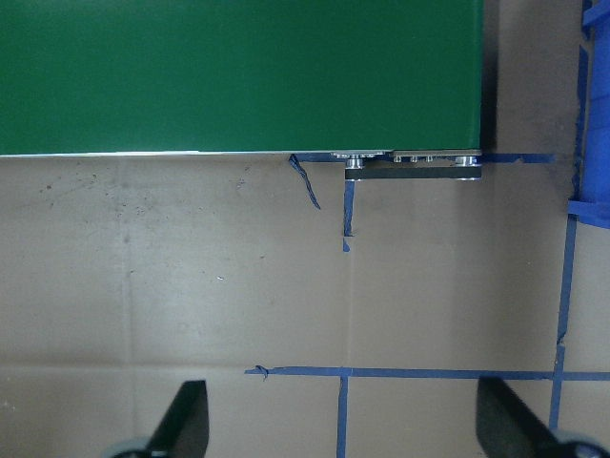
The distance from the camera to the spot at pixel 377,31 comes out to 389 mm.
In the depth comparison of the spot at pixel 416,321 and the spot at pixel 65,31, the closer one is the spot at pixel 65,31.
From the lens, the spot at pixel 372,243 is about 483 mm away.
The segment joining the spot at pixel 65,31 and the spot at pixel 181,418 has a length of 406 mm.
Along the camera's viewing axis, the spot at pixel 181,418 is 120 mm out.
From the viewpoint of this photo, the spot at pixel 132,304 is 500 mm away.
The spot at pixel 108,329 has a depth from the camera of 505 mm.
